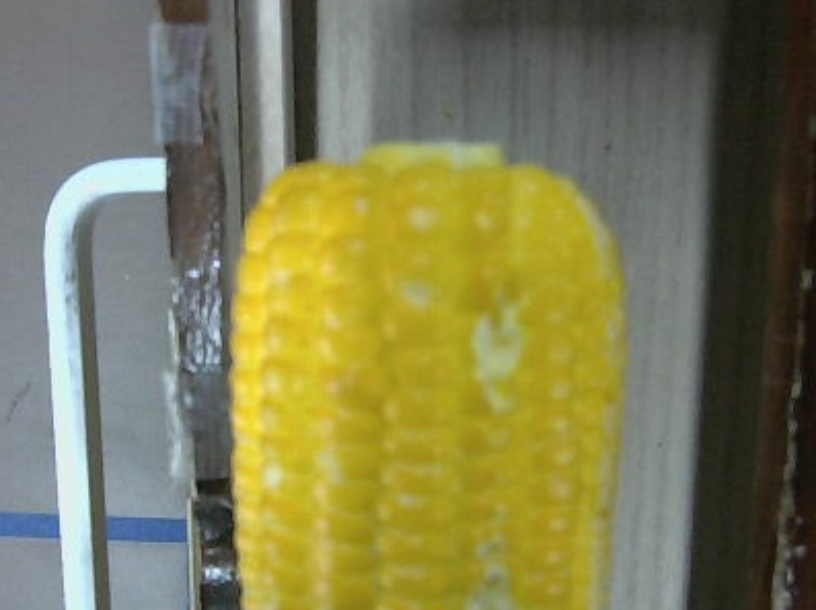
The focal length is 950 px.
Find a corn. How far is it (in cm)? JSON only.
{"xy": [428, 335], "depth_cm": 10.0}
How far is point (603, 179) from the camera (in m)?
0.234
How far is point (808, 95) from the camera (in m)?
0.150
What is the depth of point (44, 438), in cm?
36.9
